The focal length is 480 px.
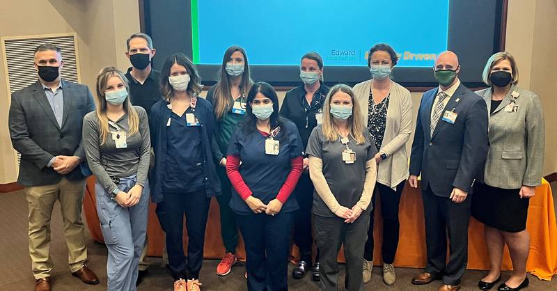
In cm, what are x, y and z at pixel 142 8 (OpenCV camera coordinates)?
(-149, -150, 520)

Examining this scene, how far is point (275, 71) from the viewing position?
530 cm

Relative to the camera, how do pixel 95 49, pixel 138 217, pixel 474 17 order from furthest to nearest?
pixel 95 49
pixel 474 17
pixel 138 217

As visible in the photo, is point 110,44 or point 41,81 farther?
point 110,44

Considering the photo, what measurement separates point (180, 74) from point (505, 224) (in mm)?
2369

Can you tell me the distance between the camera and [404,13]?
16.5 ft

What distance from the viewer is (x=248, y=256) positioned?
308 centimetres

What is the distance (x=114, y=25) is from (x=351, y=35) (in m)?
2.65

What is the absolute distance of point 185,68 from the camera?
307 centimetres

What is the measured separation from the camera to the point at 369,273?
351cm

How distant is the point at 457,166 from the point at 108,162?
222 cm

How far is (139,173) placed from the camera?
117 inches

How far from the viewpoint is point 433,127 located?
3170 mm

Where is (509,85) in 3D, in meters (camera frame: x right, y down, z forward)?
(1.51, -0.39, 3.10)

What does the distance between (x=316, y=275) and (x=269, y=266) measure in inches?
23.9

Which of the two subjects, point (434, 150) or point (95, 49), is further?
point (95, 49)

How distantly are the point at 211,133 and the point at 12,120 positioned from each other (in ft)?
4.27

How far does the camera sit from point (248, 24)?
5254 mm

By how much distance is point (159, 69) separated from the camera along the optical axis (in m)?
5.43

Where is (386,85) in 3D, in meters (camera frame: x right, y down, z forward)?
(0.75, -0.42, 3.32)

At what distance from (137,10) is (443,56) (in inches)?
139

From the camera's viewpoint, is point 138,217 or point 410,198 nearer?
point 138,217

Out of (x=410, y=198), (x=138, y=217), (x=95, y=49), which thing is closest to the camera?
(x=138, y=217)
